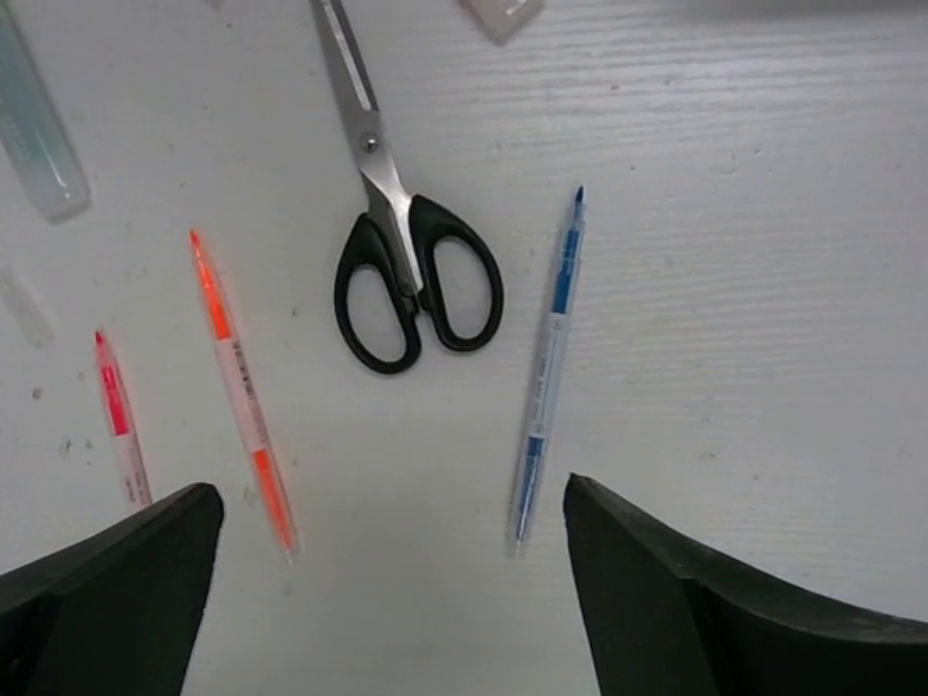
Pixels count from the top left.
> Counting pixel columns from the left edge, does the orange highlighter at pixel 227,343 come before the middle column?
Yes.
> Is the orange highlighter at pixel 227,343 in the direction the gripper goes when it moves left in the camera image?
Yes.
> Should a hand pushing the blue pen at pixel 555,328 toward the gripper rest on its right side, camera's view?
Yes.
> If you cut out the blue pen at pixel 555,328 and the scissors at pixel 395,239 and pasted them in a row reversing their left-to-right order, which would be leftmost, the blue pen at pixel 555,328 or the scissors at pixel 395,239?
The blue pen.
